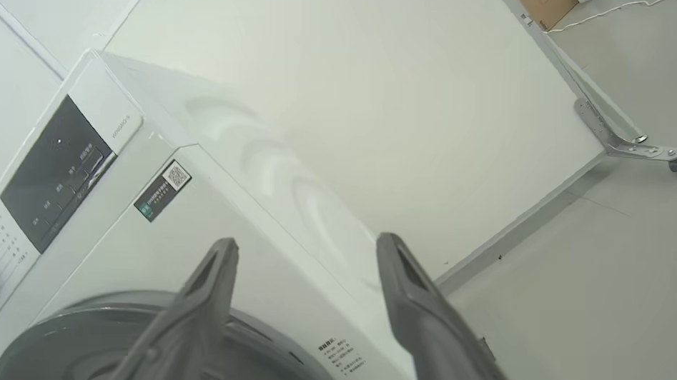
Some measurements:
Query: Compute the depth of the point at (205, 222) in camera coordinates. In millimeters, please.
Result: 320 mm
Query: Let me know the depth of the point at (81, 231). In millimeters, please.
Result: 335 mm
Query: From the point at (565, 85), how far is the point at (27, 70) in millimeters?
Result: 1414 mm
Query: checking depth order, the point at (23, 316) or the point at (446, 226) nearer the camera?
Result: the point at (23, 316)
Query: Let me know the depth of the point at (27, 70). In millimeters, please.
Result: 893 mm
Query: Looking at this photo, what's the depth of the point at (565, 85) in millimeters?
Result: 922 mm
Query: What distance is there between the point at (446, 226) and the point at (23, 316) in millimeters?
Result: 889 mm
